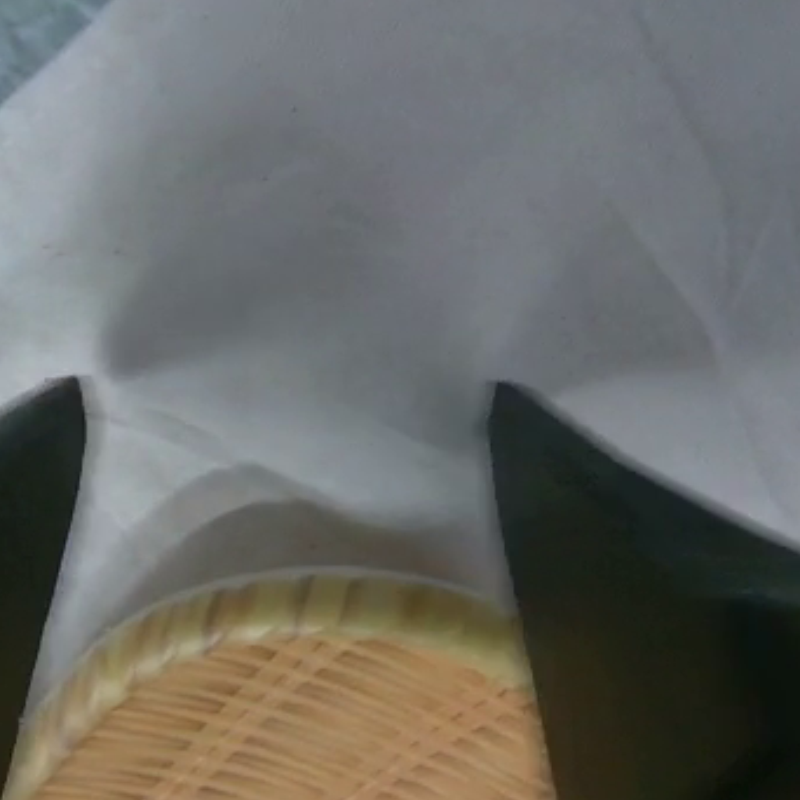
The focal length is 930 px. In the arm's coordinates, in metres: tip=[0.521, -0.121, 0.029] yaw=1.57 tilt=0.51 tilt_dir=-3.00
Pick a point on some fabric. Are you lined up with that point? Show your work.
Fabric: pixel (608, 80)
Where the gripper would land: (290, 379)
Gap right in the image ≈ 0.048 m
Gap up in the image ≈ 0.051 m
Image right, in the arm's axes = (cos(yaw), sin(yaw)) = (cos(1.57), sin(1.57)) = (0.001, 1.000)
Image up, in the arm's axes = (-sin(yaw), cos(yaw)) = (-1.000, 0.001)
Move = gap right × image right + gap up × image up = 0.048 × (0.001, 1.000) + 0.051 × (-1.000, 0.001) = (-0.051, 0.048) m
Goal = tip + move = (0.521, -0.121) + (-0.051, 0.048) = (0.470, -0.073) m
Distance to move = √((-0.051)² + 0.048²) = 0.070 m
Lined up (within 0.02 m)? 0.070 ≥ 0.02, so no
